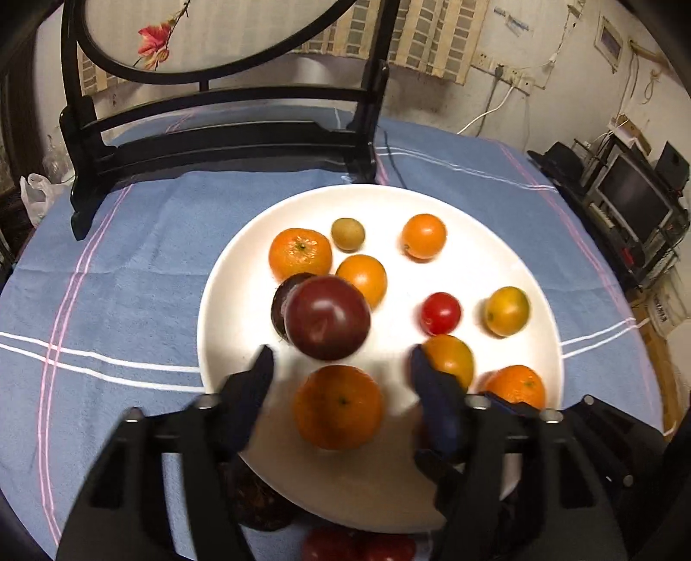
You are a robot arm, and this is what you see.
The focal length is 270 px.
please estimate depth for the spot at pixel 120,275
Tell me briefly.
16.7 centimeters, roughly.

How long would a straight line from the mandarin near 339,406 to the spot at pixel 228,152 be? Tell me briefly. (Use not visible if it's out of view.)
roughly 26.6 centimeters

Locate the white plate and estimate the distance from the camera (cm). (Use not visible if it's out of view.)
225,276, 15.2 centimeters

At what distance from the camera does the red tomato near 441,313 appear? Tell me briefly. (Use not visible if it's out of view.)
Roughly 16.0 centimeters.

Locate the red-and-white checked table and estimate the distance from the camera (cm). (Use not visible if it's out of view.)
not visible

